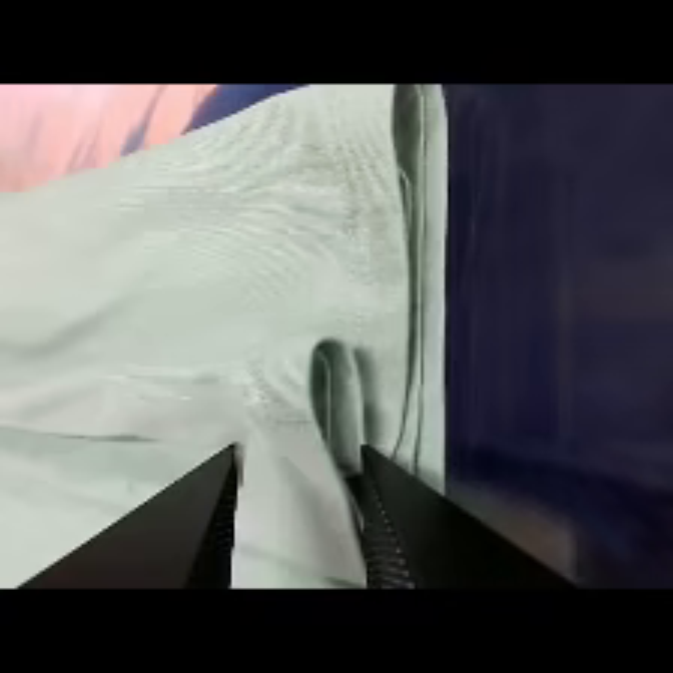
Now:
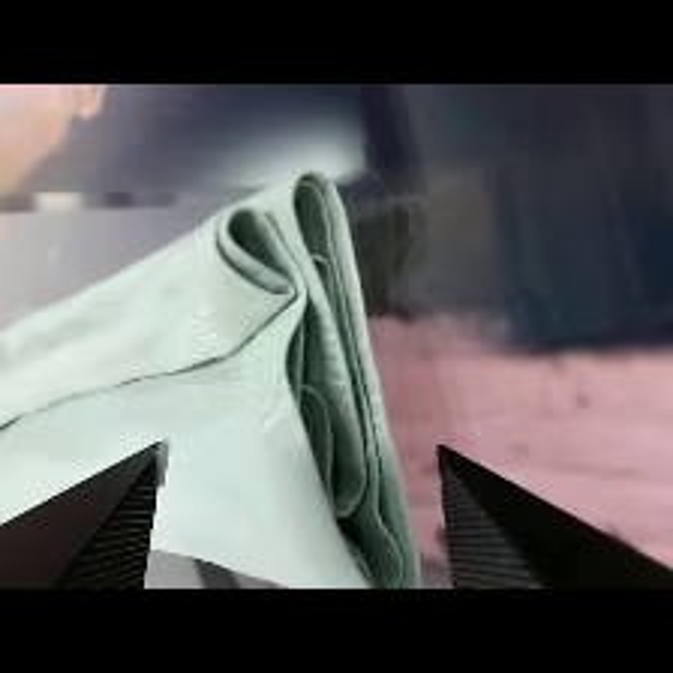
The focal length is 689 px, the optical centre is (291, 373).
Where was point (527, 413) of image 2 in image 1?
out of view
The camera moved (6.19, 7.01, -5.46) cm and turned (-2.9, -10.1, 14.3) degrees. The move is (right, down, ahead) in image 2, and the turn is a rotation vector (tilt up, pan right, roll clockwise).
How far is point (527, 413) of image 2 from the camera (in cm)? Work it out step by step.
In image 1: out of view, so can't triangulate
Depth ≈ 16.8 cm
